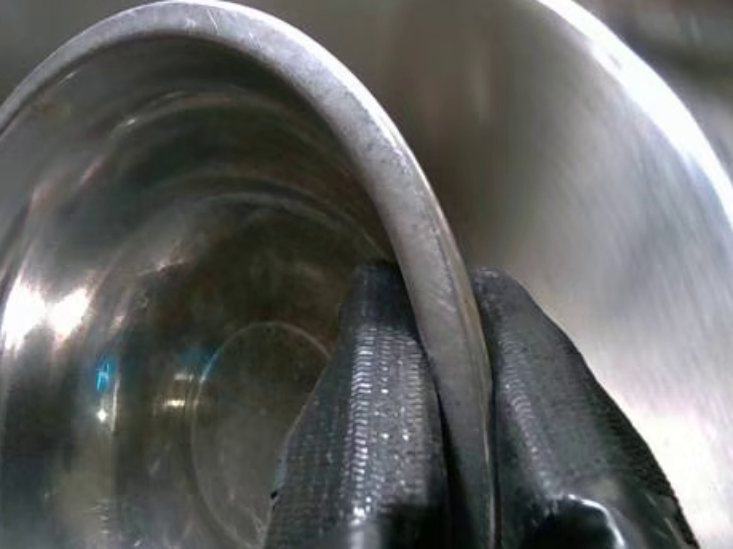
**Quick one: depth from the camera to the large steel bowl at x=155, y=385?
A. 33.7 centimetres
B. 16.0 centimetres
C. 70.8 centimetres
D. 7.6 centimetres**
B

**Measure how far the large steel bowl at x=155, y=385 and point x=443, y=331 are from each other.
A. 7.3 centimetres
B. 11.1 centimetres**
B

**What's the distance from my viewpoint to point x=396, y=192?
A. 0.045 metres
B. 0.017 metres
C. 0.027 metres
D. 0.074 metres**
D

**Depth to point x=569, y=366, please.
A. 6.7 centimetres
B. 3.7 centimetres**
A

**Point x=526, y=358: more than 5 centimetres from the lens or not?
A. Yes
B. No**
A

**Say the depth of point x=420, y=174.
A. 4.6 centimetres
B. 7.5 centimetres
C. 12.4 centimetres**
B

